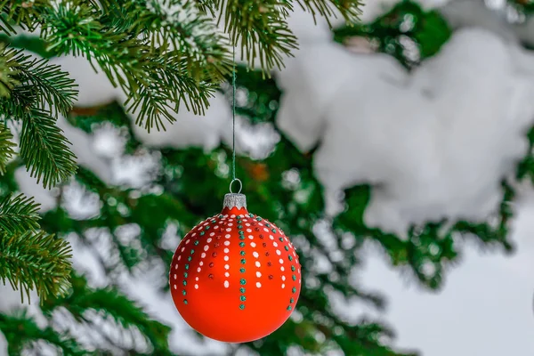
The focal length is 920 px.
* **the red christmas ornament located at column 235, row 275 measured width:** 70 mm
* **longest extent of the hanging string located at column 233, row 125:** 81 mm
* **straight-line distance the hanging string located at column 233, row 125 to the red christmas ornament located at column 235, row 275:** 87 mm
